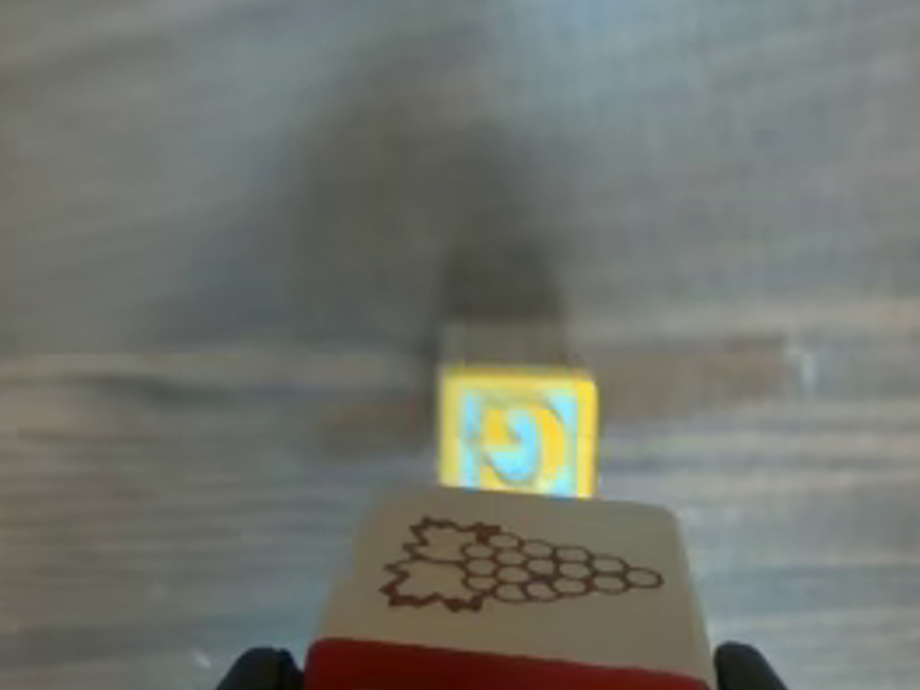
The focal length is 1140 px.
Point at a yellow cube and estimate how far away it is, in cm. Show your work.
Position in the image: (515, 422)
Edges: (439, 432), (596, 432)
Size in pixels = 596 - 439 = 157 px
Actual size ≈ 3.1 cm
Depth = focal length × actual size / size in pixels = 1140 × 3.1 / 157 = 22.5 cm
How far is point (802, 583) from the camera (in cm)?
29.3
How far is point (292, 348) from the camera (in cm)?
27.9
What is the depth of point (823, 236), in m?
0.27
